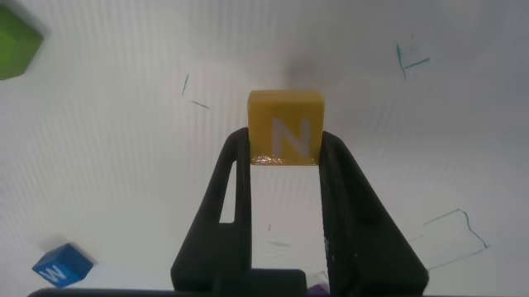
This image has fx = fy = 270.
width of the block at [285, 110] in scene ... 3.1 centimeters
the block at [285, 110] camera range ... 10.9 centimeters
